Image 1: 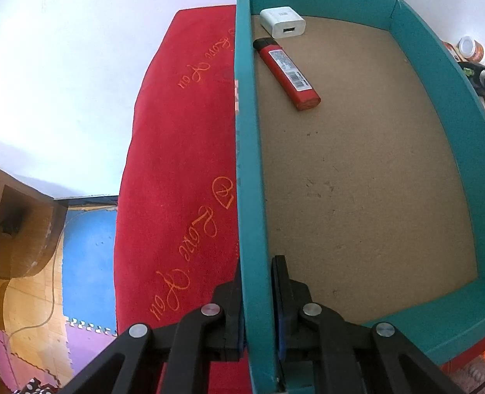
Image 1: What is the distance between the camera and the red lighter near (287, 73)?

around 165 mm

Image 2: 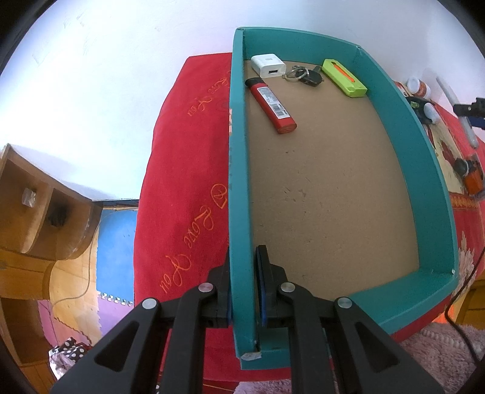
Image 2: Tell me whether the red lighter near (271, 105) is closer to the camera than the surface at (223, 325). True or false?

false

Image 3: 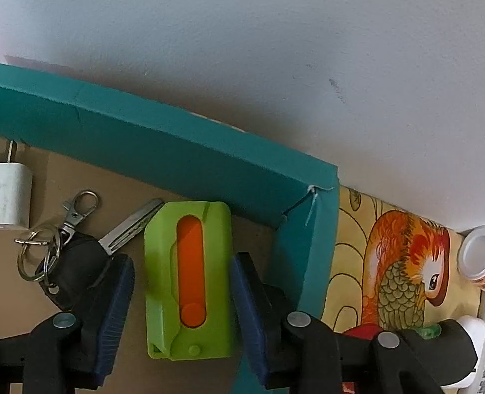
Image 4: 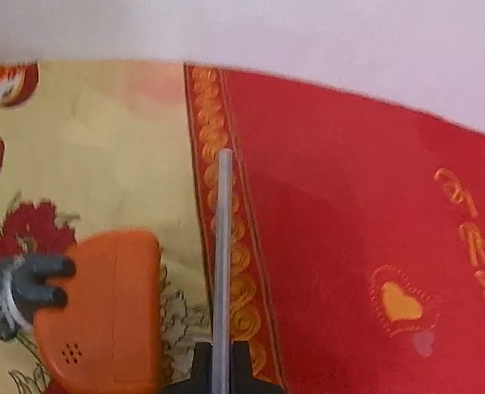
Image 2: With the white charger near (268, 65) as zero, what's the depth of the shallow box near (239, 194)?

around -93 mm

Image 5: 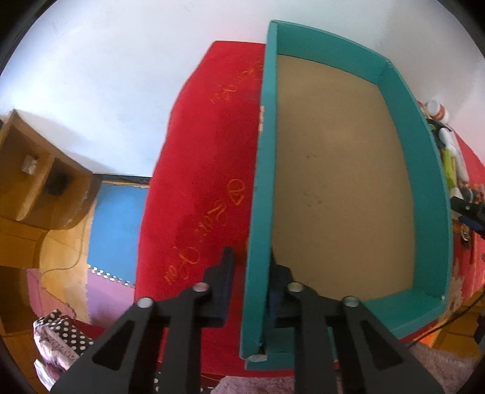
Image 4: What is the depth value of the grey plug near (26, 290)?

around 117 mm

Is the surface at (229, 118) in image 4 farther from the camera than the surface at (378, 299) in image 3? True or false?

true

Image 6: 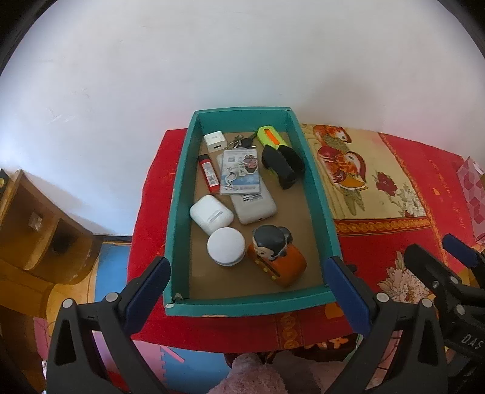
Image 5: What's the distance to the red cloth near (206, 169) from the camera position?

around 148 mm

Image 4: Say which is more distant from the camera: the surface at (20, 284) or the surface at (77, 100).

the surface at (77, 100)

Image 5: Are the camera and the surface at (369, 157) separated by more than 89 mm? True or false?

true

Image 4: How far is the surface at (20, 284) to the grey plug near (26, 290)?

around 4 mm

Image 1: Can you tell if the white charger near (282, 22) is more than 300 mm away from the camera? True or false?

false

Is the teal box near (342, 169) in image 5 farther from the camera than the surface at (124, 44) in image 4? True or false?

false

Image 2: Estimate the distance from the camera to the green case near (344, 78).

around 192 mm

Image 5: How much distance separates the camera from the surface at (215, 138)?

around 158 mm

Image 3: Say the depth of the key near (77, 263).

around 118 mm

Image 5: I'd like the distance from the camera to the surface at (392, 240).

around 138 mm

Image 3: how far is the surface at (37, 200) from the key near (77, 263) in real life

around 44 mm

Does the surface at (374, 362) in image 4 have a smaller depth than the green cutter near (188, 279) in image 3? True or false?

false

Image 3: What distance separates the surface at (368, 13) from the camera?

around 78 mm

